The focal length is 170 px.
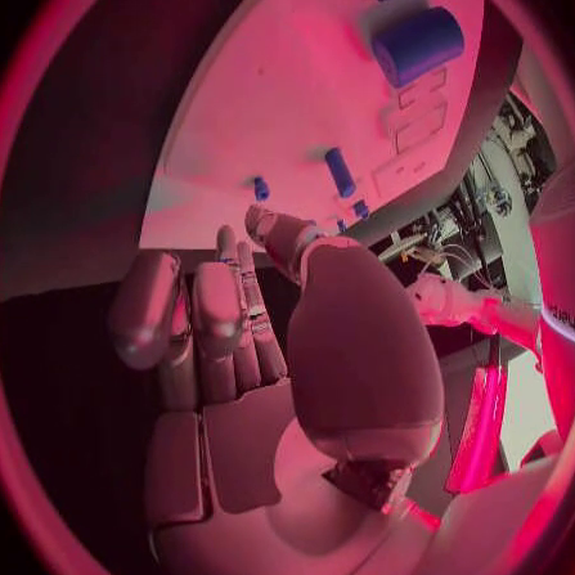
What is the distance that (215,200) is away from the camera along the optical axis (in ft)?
0.507

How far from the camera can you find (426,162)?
8.25 inches

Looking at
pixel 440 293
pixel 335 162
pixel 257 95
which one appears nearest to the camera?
pixel 257 95

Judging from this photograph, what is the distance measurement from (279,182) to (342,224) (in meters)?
0.172

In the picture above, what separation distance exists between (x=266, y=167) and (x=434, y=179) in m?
0.409

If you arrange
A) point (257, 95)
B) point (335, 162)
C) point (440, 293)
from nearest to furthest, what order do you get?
point (257, 95), point (335, 162), point (440, 293)

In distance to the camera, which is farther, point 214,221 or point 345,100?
point 214,221

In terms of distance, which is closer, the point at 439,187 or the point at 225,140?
the point at 225,140

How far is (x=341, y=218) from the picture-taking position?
1.030ft

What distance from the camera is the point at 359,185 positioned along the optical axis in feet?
0.751

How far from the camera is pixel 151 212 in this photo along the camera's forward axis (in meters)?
0.130

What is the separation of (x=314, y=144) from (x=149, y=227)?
0.180 metres

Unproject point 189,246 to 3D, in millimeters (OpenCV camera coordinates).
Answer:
(-133, -44, 211)

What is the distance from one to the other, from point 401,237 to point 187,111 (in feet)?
6.361

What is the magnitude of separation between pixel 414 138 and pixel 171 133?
0.236 m

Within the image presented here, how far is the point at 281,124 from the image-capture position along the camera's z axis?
109mm

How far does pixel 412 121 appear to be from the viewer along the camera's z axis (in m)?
0.111

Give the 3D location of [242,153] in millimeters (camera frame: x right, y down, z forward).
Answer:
(-37, -86, 120)

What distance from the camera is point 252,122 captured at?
0.100 m

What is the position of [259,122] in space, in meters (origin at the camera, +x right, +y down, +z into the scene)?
(-0.021, -0.095, 0.102)

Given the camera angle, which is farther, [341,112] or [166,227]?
[166,227]

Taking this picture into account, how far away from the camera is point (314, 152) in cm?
14.9

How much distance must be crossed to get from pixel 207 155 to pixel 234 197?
5.6 cm
